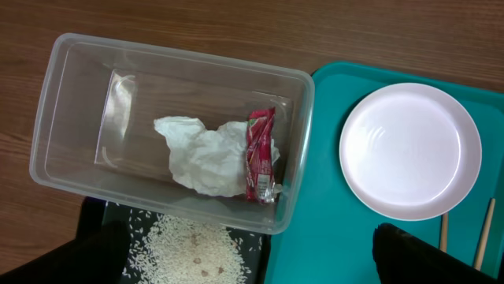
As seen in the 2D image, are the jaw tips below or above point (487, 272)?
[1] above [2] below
1
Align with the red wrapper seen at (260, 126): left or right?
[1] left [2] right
2
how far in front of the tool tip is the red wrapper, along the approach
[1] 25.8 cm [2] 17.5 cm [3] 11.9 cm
1
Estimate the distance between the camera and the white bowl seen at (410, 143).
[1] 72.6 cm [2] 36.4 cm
2
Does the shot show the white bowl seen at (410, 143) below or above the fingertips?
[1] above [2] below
1
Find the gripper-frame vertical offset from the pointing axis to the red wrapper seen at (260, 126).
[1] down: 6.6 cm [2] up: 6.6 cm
1
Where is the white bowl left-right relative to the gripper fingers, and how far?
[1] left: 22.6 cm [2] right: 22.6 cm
2
